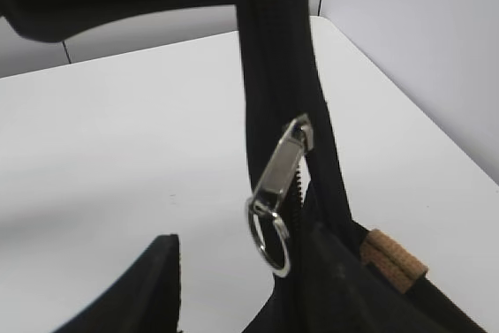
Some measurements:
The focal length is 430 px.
Q: The bag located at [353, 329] closer than 100 millimetres to the fingertips? Return a boolean.
A: True
